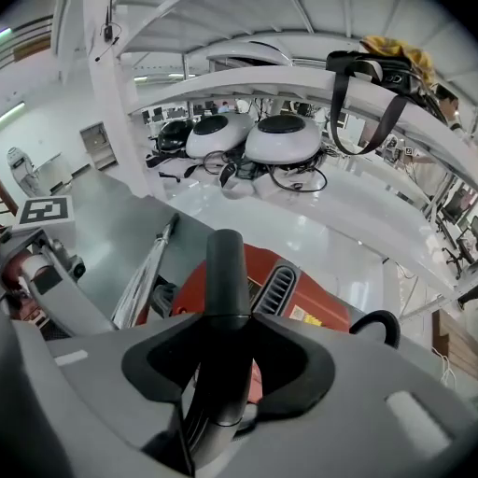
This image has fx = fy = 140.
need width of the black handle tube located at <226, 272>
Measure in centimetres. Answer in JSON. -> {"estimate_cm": 3.2}
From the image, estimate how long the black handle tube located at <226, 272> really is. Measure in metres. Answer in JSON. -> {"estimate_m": 0.067}
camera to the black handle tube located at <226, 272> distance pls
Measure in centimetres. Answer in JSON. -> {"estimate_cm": 10.5}
